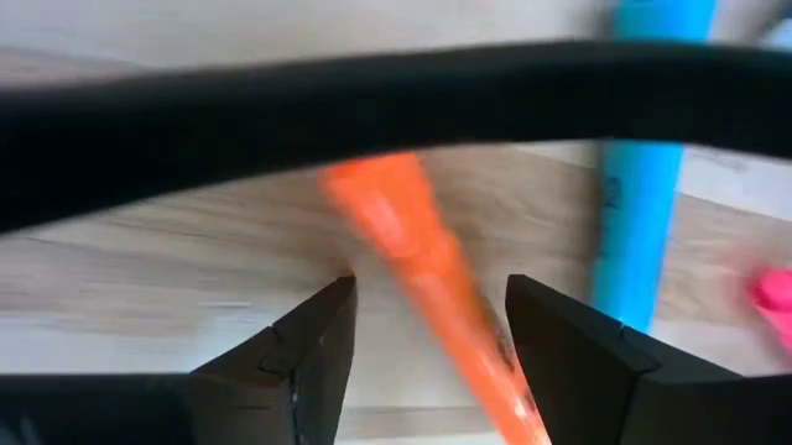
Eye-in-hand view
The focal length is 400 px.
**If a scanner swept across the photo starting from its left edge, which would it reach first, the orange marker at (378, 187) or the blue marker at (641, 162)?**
The orange marker.

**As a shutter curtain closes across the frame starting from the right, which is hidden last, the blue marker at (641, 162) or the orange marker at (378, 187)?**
The orange marker.

